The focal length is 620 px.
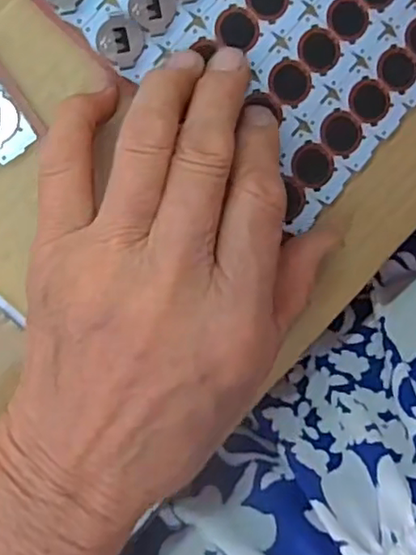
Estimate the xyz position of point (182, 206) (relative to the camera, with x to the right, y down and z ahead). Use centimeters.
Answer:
(-0.8, -2.3, 19.1)

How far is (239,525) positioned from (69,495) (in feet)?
0.237

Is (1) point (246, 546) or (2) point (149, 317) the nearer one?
(2) point (149, 317)

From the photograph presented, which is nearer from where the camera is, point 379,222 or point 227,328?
point 227,328

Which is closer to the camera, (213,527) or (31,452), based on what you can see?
(31,452)

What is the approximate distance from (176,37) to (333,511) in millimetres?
178

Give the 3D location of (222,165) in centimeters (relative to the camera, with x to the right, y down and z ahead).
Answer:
(0.5, -3.6, 19.7)

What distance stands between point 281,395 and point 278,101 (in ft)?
0.415

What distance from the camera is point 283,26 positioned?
236 millimetres

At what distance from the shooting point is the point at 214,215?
0.197 meters

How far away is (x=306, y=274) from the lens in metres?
0.238

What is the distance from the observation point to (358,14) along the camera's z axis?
241 millimetres

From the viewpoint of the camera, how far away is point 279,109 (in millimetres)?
244

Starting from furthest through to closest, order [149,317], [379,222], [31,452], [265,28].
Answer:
[379,222]
[265,28]
[31,452]
[149,317]

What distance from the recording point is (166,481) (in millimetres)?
217

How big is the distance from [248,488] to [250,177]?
126mm

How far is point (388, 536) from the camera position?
22.3 cm

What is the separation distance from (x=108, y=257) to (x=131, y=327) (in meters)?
0.022

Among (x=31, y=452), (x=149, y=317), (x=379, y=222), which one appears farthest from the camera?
(x=379, y=222)

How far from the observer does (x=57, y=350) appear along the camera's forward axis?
0.203m

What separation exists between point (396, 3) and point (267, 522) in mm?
206

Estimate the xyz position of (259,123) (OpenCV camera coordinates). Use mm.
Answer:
(20, -59, 229)

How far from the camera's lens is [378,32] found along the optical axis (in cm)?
24.4
